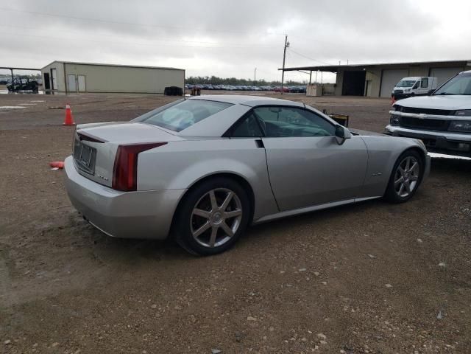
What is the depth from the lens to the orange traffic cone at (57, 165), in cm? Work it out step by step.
Edge pixels: (49, 165), (64, 165)
Physical span across the line of sight ≈ 24.9 cm
Span in the image = 64 - 49 = 15 px
Focal length ≈ 400 px
Distance = focal length * physical span / span in the image = 400 * 24.9 / 15 = 664.0 cm
